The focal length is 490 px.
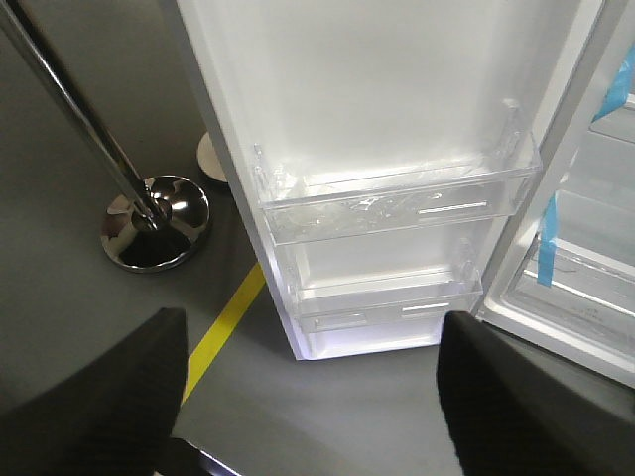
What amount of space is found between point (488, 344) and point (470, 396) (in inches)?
0.42

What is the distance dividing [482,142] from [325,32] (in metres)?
0.226

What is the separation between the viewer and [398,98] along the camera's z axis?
476 millimetres

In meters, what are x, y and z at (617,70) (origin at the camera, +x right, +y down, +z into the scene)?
(0.291, -0.144, 0.476)

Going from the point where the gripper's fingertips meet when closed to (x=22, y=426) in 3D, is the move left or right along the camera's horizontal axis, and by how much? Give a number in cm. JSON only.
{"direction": "left", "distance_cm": 4.3}

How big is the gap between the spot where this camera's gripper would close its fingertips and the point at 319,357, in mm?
950

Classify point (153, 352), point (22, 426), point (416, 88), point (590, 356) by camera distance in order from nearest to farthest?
point (22, 426)
point (153, 352)
point (416, 88)
point (590, 356)

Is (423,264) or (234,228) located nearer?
(423,264)

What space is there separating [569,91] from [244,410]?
91.6 cm

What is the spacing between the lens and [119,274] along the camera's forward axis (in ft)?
4.347

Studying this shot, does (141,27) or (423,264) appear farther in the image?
(141,27)

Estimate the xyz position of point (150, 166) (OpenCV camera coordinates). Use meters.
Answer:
(-0.520, -0.171, 1.539)

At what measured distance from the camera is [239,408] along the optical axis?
3.583 feet

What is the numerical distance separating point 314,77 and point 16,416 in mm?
402

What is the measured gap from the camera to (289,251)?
664 millimetres

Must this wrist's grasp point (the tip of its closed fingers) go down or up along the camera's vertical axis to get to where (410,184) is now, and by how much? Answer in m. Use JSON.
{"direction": "up", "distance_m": 0.064}

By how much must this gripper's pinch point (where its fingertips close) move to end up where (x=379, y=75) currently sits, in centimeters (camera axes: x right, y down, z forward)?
(5.8, -16.3, 33.1)

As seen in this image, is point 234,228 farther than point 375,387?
Yes

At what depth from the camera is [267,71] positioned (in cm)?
42.8

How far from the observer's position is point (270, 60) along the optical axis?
1.380ft

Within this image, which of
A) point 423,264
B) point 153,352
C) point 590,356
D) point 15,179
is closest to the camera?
point 153,352

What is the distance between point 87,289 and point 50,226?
27.5 cm

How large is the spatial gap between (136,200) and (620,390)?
1187 millimetres

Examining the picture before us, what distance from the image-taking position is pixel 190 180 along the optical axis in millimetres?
1483

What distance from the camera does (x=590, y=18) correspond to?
0.389 m

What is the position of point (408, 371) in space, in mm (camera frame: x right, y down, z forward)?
(207, 340, 1103)

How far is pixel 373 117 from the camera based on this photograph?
491mm
